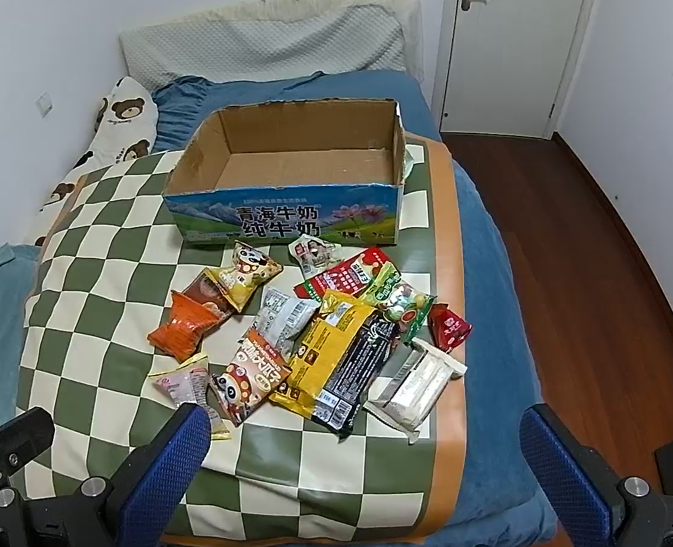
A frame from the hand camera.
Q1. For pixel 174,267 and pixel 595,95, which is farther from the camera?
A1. Pixel 595,95

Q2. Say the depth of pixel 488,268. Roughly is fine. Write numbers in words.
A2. Four hundred ninety-four millimetres

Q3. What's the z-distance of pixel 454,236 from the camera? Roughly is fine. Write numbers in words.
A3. Five hundred four millimetres

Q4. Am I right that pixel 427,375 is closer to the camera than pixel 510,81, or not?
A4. Yes

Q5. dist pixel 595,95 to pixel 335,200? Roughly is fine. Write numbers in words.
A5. Two thousand sixty-six millimetres

